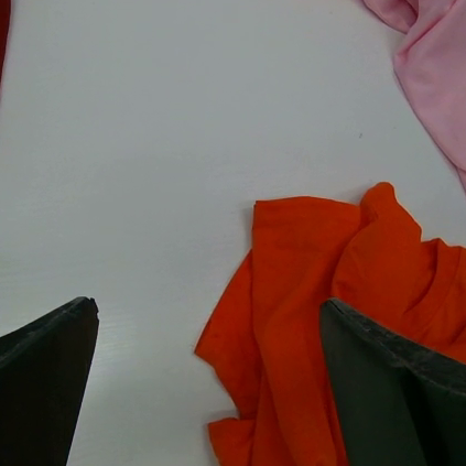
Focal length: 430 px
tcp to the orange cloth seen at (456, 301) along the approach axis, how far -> Approx. 5.8 in.
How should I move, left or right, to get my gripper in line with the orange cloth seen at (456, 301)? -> I'd say right.
